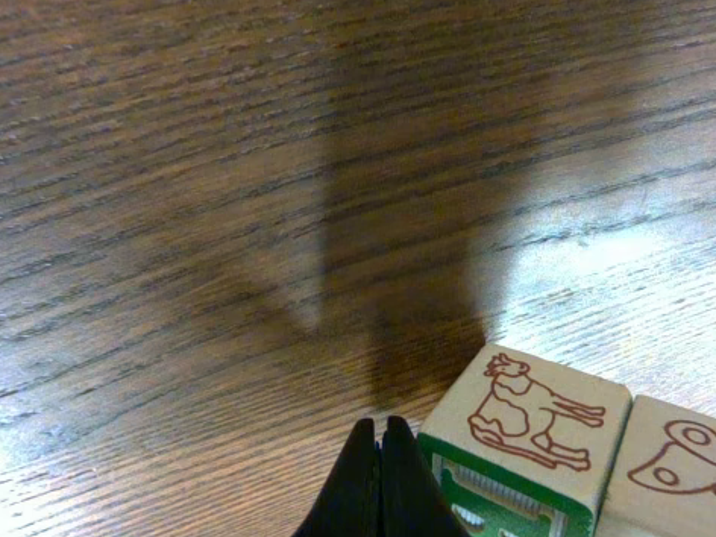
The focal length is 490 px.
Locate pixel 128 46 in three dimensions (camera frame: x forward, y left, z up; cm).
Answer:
(6.4, 2.9, 2.8)

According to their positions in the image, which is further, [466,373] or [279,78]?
[466,373]

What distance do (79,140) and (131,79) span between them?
0.011 metres

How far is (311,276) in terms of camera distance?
0.086 metres

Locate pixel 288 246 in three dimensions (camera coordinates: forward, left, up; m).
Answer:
(0.082, 0.011, 0.004)

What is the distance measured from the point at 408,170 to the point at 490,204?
18mm

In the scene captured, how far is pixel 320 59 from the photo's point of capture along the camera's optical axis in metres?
0.071

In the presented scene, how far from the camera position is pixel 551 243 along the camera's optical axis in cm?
9.9

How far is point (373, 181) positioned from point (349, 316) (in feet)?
0.084

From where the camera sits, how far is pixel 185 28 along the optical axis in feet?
0.212

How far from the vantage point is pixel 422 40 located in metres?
0.074

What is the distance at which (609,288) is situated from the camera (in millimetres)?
110

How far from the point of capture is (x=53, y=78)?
0.063 m

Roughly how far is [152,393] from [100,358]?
1.1 centimetres

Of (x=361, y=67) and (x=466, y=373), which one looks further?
(x=466, y=373)

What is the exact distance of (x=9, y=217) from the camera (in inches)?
2.68

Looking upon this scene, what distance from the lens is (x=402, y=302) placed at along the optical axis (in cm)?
9.4

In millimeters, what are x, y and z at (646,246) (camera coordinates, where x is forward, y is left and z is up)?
(108, -66, 5)

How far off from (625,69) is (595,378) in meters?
0.058

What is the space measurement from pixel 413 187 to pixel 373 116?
1.4 cm

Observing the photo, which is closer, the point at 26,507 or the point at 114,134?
the point at 114,134
